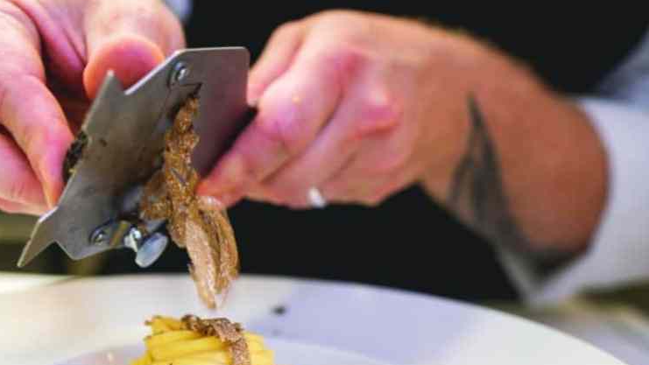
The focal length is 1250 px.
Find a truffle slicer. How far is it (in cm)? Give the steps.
Pixel: (138, 152)
Opposite edges: (21, 266), (235, 47)
Span in the image = √((235 - 21)² + (266 - 47)²) = 306 px
Real span ≈ 9.8 cm
Distance = focal length · real span / span in the image = 1250 · 9.8 / 306 = 40.0 cm
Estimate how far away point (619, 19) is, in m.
0.648
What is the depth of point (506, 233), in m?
0.655
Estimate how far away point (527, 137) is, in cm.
64.2
